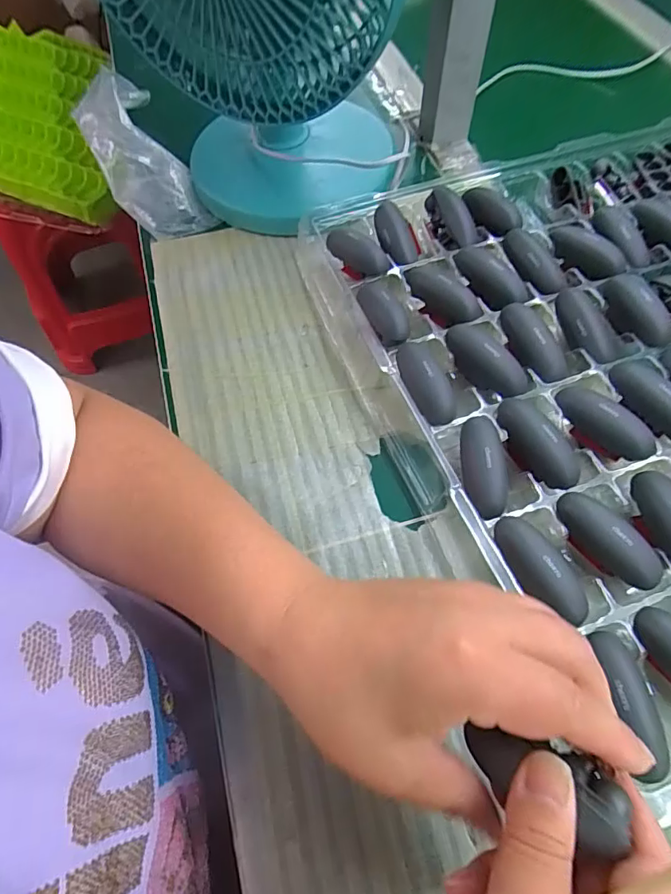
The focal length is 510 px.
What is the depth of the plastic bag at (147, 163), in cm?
49.8
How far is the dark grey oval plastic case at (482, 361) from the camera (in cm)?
35.8
